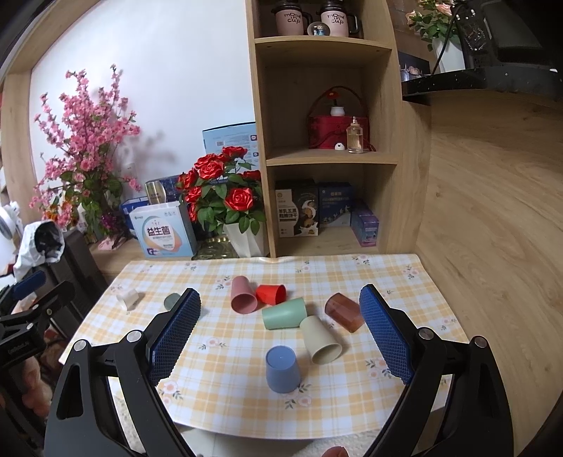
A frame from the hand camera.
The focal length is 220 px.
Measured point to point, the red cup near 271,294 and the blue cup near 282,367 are 25 centimetres apart.
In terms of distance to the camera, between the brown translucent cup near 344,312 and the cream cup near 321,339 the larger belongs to the brown translucent cup.
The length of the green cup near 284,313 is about 11 centimetres.
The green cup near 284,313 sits 49 centimetres from the camera.
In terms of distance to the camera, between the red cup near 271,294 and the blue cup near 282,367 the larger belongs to the red cup.
